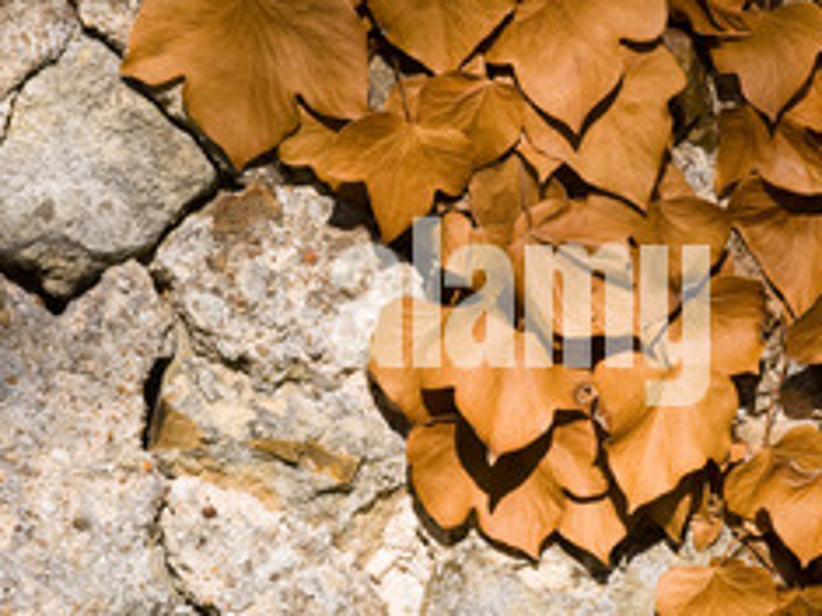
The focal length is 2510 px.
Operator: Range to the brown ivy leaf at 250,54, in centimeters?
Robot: 84.4 centimeters.
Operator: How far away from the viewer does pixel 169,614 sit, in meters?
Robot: 0.881 meters.
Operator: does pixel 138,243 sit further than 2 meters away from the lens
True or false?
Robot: False.
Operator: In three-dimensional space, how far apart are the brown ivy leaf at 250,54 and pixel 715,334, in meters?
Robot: 0.186 meters.
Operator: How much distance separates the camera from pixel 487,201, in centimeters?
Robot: 86.2 centimeters.
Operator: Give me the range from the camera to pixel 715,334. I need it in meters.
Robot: 0.872 meters.
